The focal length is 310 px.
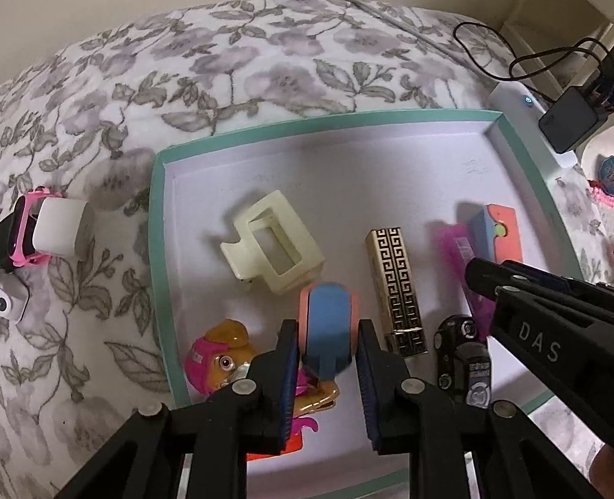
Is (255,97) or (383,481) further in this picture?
(255,97)

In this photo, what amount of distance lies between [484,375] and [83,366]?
0.857 ft

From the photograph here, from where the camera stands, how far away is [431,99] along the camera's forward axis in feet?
0.83

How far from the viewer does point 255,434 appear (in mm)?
68

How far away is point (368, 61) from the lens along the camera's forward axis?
0.880 ft

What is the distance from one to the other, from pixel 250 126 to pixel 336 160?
7.2 centimetres

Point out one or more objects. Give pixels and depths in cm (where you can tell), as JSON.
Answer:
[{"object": "white block", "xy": [43, 229]}, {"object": "gold patterned lipstick case", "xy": [394, 292], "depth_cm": 17.1}]

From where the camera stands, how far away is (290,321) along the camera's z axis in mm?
119

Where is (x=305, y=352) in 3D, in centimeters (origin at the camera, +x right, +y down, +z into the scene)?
(-0.1, 3.8, 10.9)

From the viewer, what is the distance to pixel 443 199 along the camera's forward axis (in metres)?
0.21

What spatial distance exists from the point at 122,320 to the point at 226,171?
128 mm

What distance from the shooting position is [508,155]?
22.7 centimetres

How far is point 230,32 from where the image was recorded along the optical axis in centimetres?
27.9

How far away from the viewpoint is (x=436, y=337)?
173 mm

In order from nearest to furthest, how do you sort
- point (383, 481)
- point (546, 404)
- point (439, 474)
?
1. point (439, 474)
2. point (383, 481)
3. point (546, 404)

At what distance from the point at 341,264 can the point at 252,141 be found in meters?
0.10

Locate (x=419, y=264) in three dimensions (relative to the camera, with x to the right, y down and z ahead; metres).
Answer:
(0.075, 0.010, 0.196)
